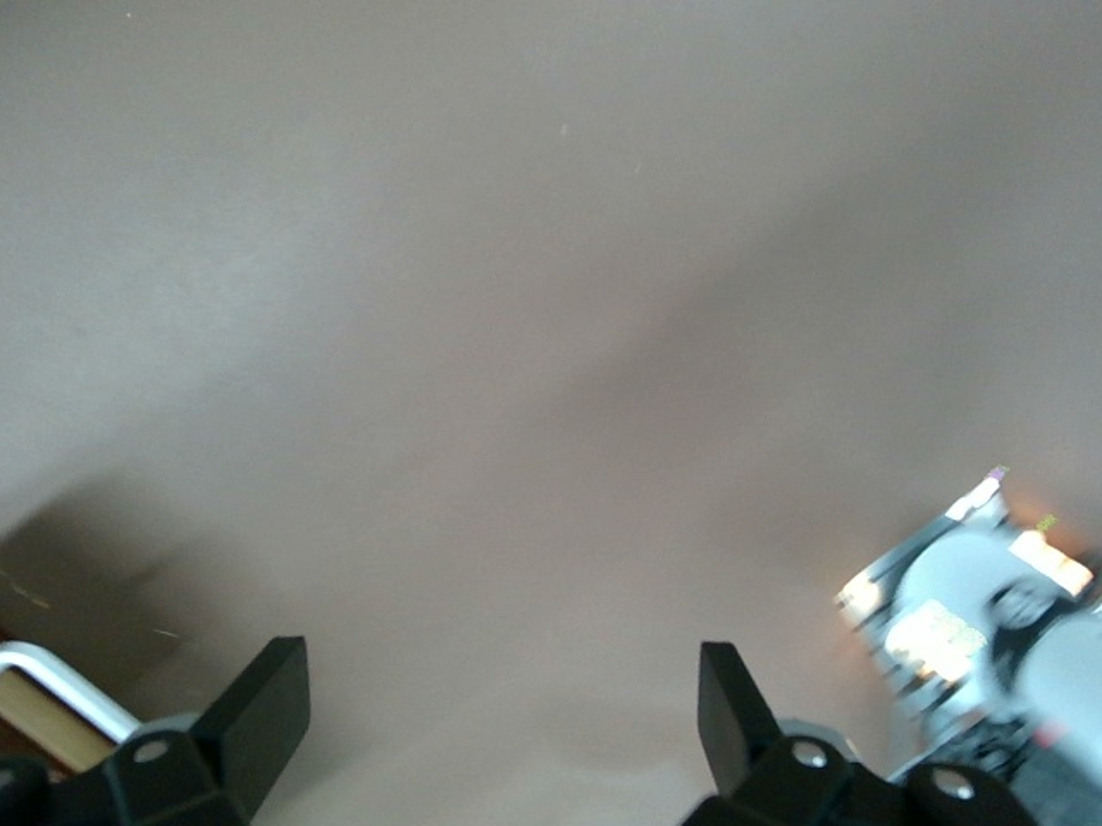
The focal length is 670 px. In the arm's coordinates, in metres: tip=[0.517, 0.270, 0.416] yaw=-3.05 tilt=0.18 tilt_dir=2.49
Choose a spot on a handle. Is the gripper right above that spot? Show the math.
Handle: pixel (52, 677)
Spot straight below the gripper: (471, 372)
Offset right in the picture ≈ -0.277 m
Offset up in the picture ≈ -0.164 m
Picture right, in the arm's axes = (cos(yaw), sin(yaw)) = (cos(-3.05), sin(-3.05)) = (-0.996, -0.091)
Picture up, in the arm's axes = (-sin(yaw), cos(yaw)) = (0.091, -0.996)
Move = offset right × picture right + offset up × picture up = -0.277 × (-0.996, -0.091) + (-0.164) × (0.091, -0.996) = (0.261, 0.189) m
New position = tip + move = (0.517, 0.270) + (0.261, 0.189) = (0.778, 0.459) m
Distance to move = √(0.261² + 0.189²) = 0.322 m
Lined up (within 0.02 m)? 0.322 ≥ 0.02, so no
